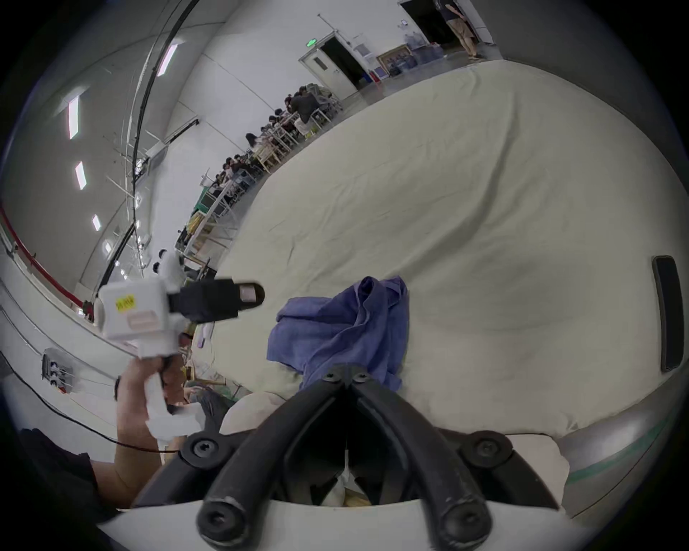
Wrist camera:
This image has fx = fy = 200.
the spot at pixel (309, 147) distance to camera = 120 centimeters.
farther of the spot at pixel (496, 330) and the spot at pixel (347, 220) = The spot at pixel (347, 220).
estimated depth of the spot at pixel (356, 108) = 337 centimeters.
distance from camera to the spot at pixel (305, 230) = 58 centimeters.
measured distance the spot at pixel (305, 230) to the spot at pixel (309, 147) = 98 centimeters.
